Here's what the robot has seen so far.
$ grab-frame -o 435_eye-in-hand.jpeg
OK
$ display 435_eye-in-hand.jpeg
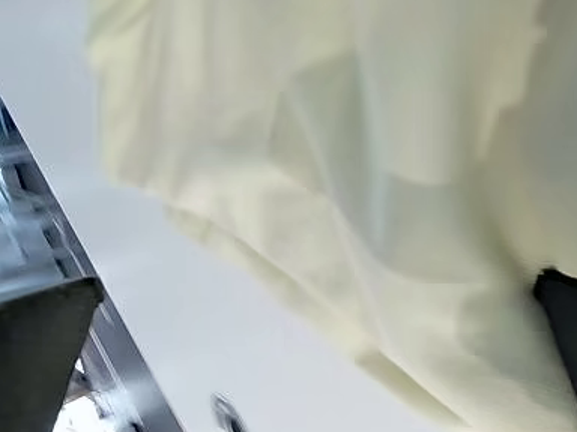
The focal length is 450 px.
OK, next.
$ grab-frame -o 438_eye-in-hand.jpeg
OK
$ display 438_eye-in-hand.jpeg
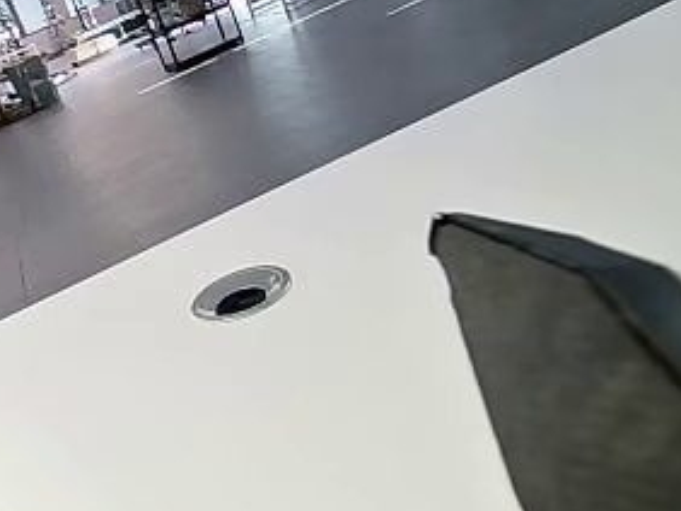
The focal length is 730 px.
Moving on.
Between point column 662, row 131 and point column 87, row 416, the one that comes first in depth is point column 87, row 416.
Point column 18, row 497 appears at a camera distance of 33.4 cm.
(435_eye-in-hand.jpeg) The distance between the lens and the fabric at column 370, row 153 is 10.1 cm.
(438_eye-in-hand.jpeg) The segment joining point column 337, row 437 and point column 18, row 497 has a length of 15.9 cm.
